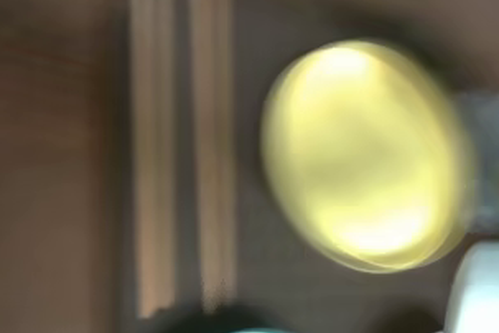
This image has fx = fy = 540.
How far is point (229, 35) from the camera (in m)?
0.40
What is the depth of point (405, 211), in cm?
45.0
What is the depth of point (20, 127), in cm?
31.8
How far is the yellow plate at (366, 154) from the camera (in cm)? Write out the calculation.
Physical span: about 18.7 cm
Edge pixels: (320, 48), (414, 266)
Apparent span = sqrt((414 - 320)^2 + (266 - 48)^2) = 237 px
Depth = focal length * physical span / apparent span = 540 * 18.7 / 237 = 42.6 cm
